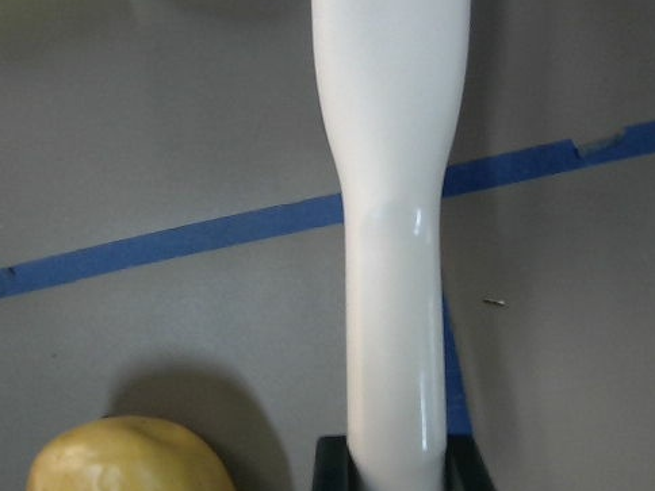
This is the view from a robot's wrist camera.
**Question:** The spot at pixel <326, 18> closer than the spot at pixel <214, 127>? True or false?
**Answer:** True

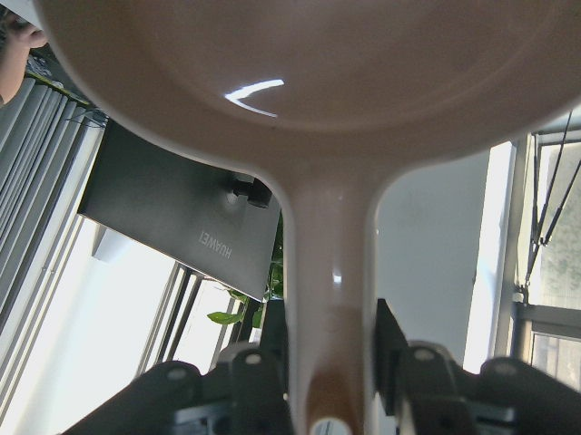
**Question:** The spot at pixel <326, 76> closer than the spot at pixel <277, 373>? True or false?
**Answer:** False

